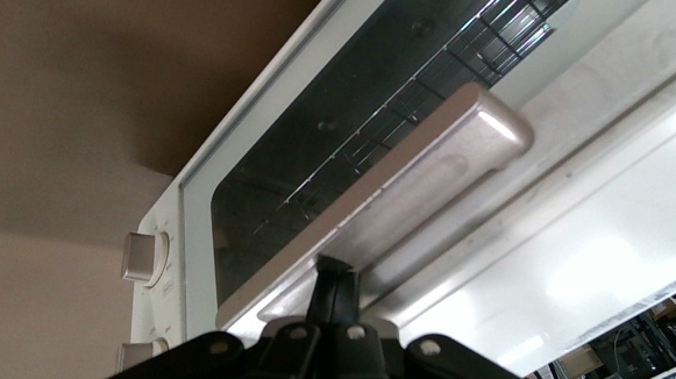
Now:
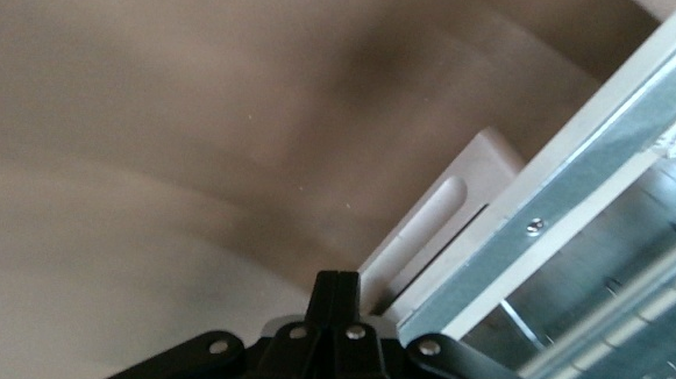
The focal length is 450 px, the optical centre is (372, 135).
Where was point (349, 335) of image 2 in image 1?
on the gripper
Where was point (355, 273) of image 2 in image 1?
on the gripper
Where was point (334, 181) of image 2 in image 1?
out of view
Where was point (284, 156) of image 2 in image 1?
out of view
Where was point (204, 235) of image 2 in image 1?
out of view
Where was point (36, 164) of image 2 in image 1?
out of view
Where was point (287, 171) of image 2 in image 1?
out of view
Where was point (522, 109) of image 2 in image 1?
out of view
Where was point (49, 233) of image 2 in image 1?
out of view
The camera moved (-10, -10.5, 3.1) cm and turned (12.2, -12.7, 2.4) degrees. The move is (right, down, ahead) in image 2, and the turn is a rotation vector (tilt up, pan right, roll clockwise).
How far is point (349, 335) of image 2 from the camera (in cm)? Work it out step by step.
In image 1: it moves with the camera, so can't triangulate
Depth by eye ≈ 10.6 cm
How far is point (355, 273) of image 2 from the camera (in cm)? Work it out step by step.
In image 1: it moves with the camera, so can't triangulate
Depth by eye ≈ 14.6 cm
